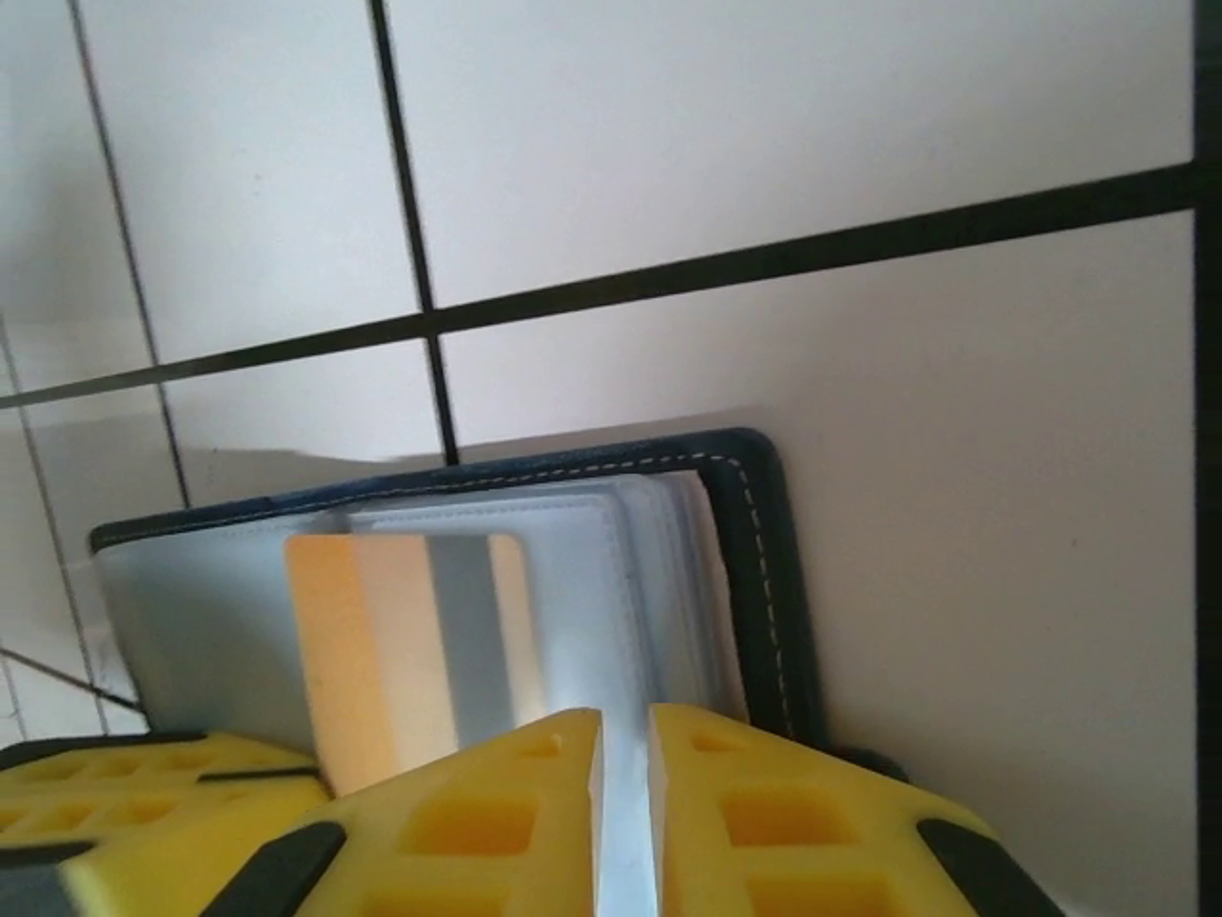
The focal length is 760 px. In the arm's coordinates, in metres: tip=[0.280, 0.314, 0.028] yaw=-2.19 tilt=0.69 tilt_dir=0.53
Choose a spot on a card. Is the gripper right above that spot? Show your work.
Card: at (382, 660)
Going straight down, the gripper lands at: (642, 733)
Gap right in the image ~ -0.049 m
Gap up in the image ~ -0.002 m
Image right, in the arm's axes = (cos(yaw), sin(yaw)) = (cos(-2.19), sin(-2.19)) = (-0.580, -0.814)
Image up, in the arm's axes = (-sin(yaw), cos(yaw)) = (0.814, -0.580)
Move = gap right * image right + gap up * image up = -0.049 * (-0.580, -0.814) + (-0.002) * (0.814, -0.580) = (0.027, 0.041) m
New position = tip + move = (0.280, 0.314) + (0.027, 0.041) = (0.307, 0.355) m
Distance to move = sqrt(0.027**2 + 0.041**2) = 0.049 m
Lined up (within 0.02 m)? 0.049 >= 0.02, so no
